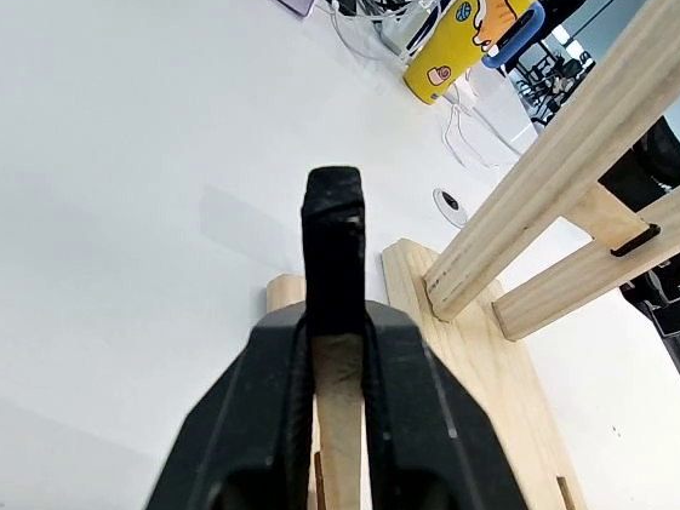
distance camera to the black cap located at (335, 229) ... 7.1 cm
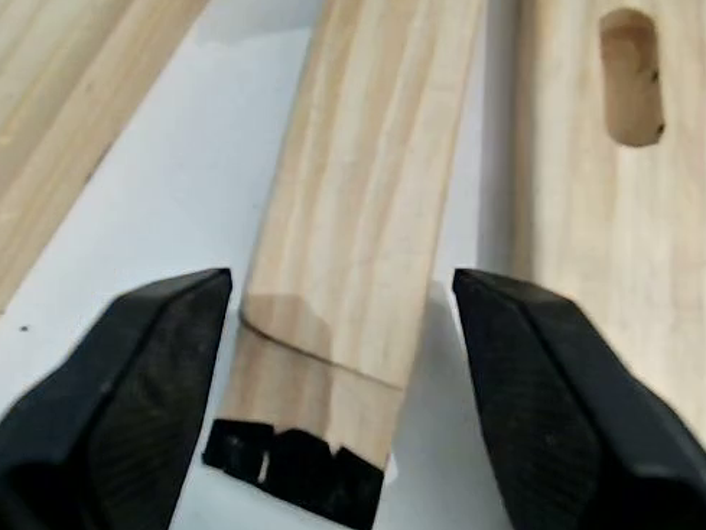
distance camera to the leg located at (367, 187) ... 9.8 cm
